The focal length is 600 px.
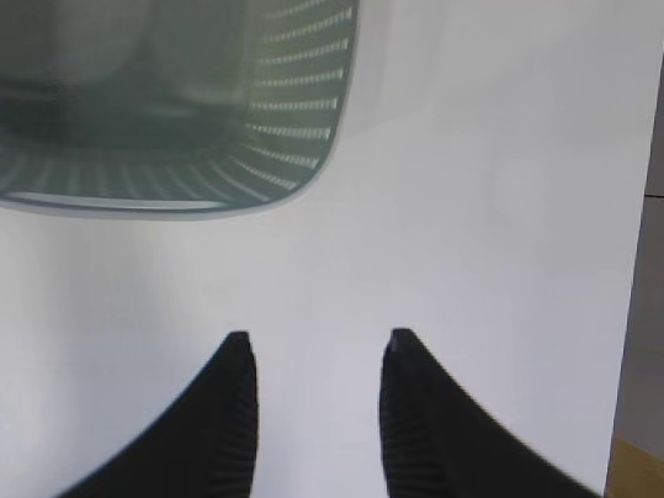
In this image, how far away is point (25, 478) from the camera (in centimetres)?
28.1

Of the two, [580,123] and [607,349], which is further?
[607,349]

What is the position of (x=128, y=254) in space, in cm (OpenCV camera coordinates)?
(-9.6, 0.3, 28.5)

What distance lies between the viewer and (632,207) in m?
0.41

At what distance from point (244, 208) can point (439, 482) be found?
5.79 inches

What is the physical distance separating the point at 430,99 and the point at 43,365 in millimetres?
238

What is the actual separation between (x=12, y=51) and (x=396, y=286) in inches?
8.72

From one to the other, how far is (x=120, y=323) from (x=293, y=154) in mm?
120

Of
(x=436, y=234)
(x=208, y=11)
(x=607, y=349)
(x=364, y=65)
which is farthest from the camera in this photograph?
(x=607, y=349)

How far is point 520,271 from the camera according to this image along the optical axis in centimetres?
38.0

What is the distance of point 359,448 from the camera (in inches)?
13.79

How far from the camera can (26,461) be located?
28.0 centimetres

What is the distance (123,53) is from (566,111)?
26.1 cm

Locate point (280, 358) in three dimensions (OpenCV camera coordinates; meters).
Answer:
(-0.027, 0.058, 0.323)

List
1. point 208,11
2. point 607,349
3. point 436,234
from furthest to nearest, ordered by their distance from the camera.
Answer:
point 607,349 > point 436,234 > point 208,11

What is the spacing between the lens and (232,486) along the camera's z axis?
9.1 cm

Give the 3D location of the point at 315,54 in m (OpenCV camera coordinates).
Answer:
(-0.007, -0.080, 0.246)

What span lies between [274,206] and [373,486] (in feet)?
0.69

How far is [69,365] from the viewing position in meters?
0.28

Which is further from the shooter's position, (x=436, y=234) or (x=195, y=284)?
(x=436, y=234)

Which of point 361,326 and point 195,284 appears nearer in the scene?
point 195,284

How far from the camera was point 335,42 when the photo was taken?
0.23 meters

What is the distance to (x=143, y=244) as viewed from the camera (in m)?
0.29
